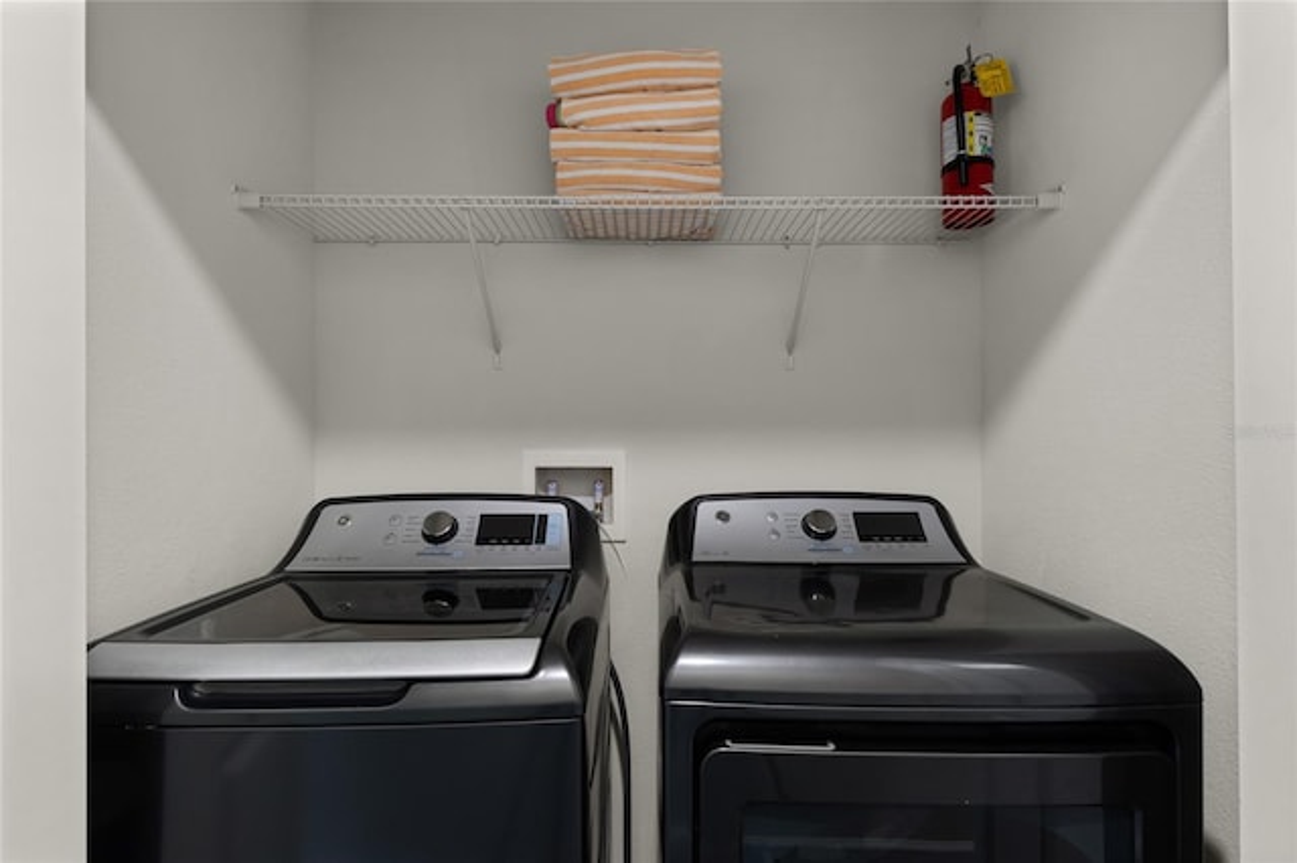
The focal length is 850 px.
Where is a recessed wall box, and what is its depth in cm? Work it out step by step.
Pixel: (582, 483)
Opposite edges: (523, 452), (625, 505)
Apparent size = √((625 - 523)² + (505 - 452)²) = 115 px
Real size ≈ 26.4 cm
Depth = focal length · real size / apparent size = 850 · 26.4 / 115 = 195.1 cm
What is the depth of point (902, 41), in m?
1.95
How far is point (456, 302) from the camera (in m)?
1.97
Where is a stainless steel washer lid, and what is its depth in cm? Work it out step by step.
Pixel: (343, 631)
Opposite edges: (92, 651), (554, 610)
Apparent size = √((554 - 92)² + (651 - 610)²) = 464 px
Real size ≈ 64.9 cm
Depth = focal length · real size / apparent size = 850 · 64.9 / 464 = 118.9 cm
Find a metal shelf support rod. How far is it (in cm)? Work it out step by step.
Pixel: (803, 288)
Opposite edges: (789, 369), (819, 209)
Apparent size = √((819 - 789)² + (369 - 209)²) = 163 px
Real size ≈ 36.1 cm
Depth = focal length · real size / apparent size = 850 · 36.1 / 163 = 188.3 cm
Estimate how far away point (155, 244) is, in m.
1.39
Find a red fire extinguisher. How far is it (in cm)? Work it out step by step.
Pixel: (967, 148)
Opposite edges: (967, 227), (969, 51)
Apparent size = √((969 - 967)² + (227 - 51)²) = 176 px
Real size ≈ 36.2 cm
Depth = focal length · real size / apparent size = 850 · 36.2 / 176 = 174.8 cm
